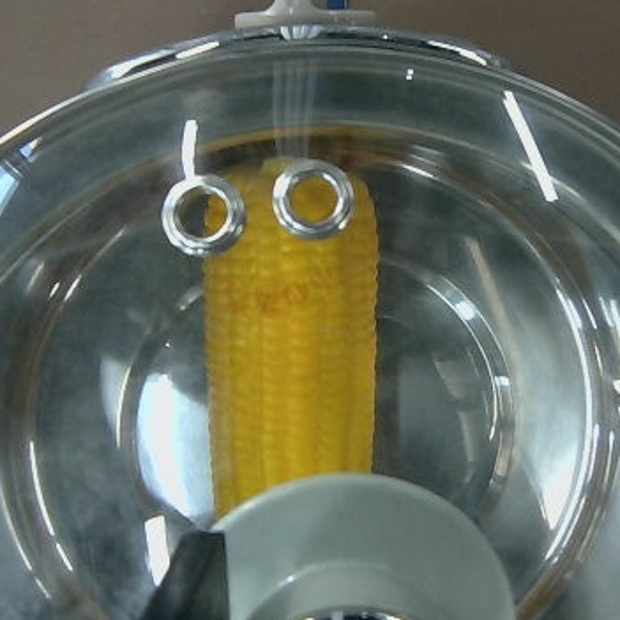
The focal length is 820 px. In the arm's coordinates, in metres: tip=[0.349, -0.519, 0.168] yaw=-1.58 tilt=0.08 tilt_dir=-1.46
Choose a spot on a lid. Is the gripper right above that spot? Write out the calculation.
Lid: at (288, 253)
Spot straight below the gripper: (451, 550)
Offset right in the image: about -0.032 m
Offset up in the image: about 0.053 m
Image right, in the arm's axes = (cos(yaw), sin(yaw)) = (cos(-1.58), sin(-1.58)) = (-0.009, -1.000)
Image up, in the arm's axes = (-sin(yaw), cos(yaw)) = (1.000, -0.009)
Move = offset right * image right + offset up * image up = -0.032 * (-0.009, -1.000) + 0.053 * (1.000, -0.009) = (0.053, 0.032) m
New position = tip + move = (0.349, -0.519) + (0.053, 0.032) = (0.402, -0.487) m
Distance to move = sqrt(0.053^2 + 0.032^2) = 0.062 m
Lined up (within 0.02 m)? 0.062 >= 0.02, so no
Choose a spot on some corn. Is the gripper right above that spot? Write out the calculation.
Corn: at (288, 301)
Spot straight below the gripper: (451, 550)
Offset right in the image: about -0.033 m
Offset up in the image: about 0.040 m
Image right, in the arm's axes = (cos(yaw), sin(yaw)) = (cos(-1.58), sin(-1.58)) = (-0.009, -1.000)
Image up, in the arm's axes = (-sin(yaw), cos(yaw)) = (1.000, -0.009)
Move = offset right * image right + offset up * image up = -0.033 * (-0.009, -1.000) + 0.040 * (1.000, -0.009) = (0.040, 0.033) m
New position = tip + move = (0.349, -0.519) + (0.040, 0.033) = (0.389, -0.486) m
Distance to move = sqrt(0.040^2 + 0.033^2) = 0.052 m
Lined up (within 0.02 m)? 0.052 >= 0.02, so no
